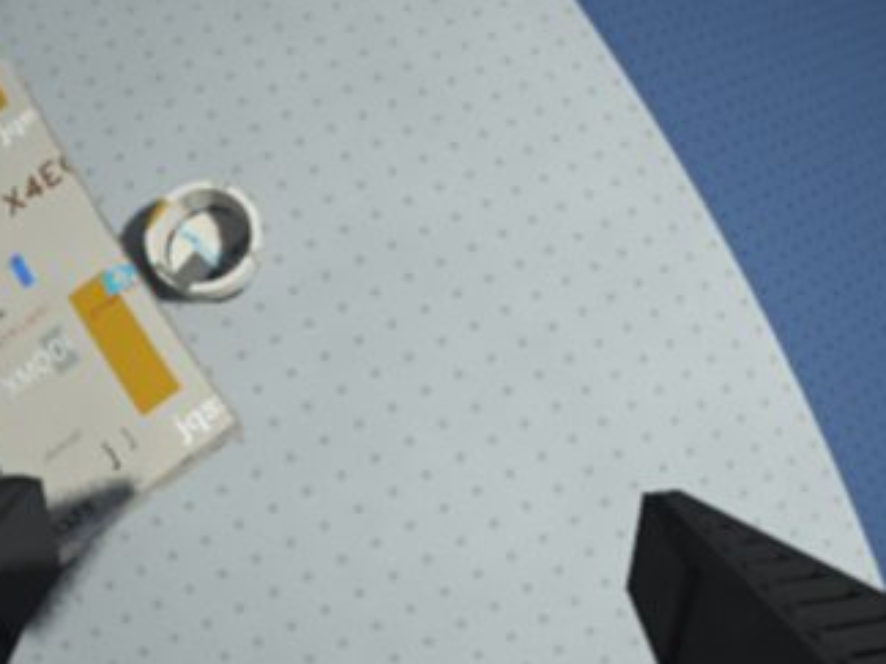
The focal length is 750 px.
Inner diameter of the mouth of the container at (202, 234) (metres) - 0.04 metres
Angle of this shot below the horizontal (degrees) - 76°
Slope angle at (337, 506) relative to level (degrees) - 0°
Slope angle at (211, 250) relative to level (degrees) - 0°
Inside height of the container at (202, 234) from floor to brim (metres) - 0.02 metres
